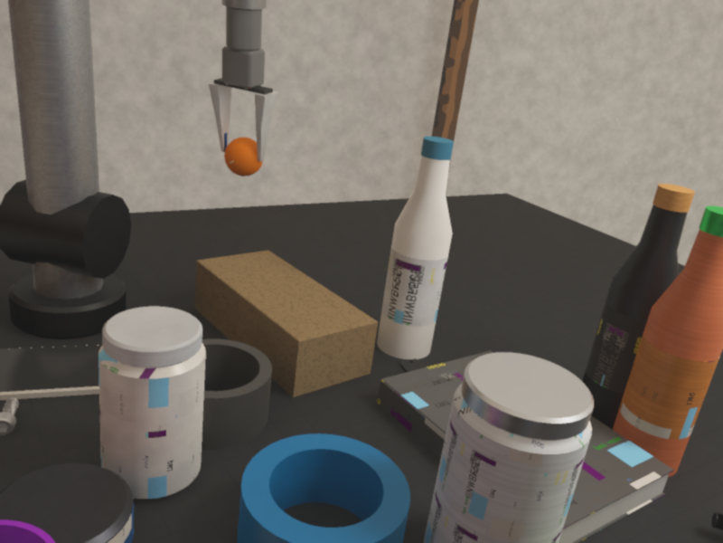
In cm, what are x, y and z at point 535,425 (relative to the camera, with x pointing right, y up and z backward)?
(9.5, -8.4, -35.8)

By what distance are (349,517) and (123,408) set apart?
177 mm

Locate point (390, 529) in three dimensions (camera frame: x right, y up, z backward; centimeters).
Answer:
(1.8, -15.8, -40.3)

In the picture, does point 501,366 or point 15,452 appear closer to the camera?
point 501,366

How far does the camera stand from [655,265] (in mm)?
577

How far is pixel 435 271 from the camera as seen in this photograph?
0.67 m

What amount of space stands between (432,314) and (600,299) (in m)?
0.36

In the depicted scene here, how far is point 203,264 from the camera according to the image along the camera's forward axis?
0.72m

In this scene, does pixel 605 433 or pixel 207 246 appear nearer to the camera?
pixel 605 433

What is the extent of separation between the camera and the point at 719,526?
19.61 inches

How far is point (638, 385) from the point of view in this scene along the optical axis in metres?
0.56

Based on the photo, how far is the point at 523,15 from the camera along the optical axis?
270.4 cm

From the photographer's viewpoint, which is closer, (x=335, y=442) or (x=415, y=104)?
(x=335, y=442)

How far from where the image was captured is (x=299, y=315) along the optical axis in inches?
24.99

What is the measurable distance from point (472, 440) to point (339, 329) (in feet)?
0.85

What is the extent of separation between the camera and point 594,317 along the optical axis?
87.8 cm

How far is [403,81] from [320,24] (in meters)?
0.41
